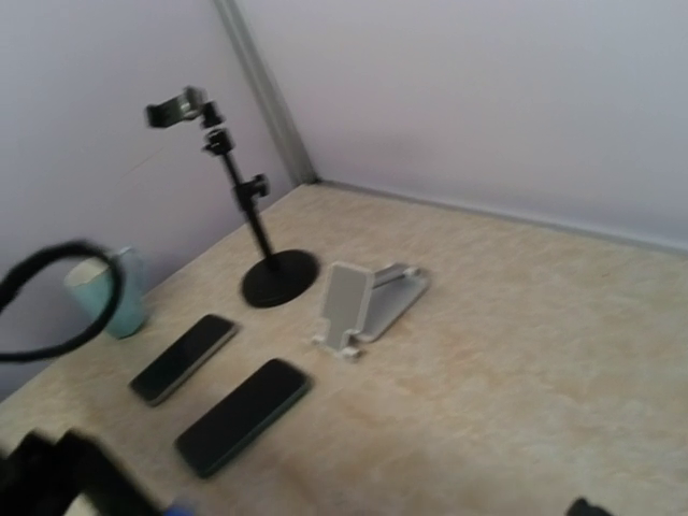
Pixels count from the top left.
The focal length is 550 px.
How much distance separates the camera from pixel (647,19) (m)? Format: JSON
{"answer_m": 0.436}
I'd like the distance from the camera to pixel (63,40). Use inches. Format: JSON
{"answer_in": 29.2}
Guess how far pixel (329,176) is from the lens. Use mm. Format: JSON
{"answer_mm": 1028}
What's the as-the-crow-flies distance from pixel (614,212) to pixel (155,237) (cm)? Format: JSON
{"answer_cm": 70.8}
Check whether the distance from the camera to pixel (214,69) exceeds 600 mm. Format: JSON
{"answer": true}
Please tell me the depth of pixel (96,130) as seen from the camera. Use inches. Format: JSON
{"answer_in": 31.8}
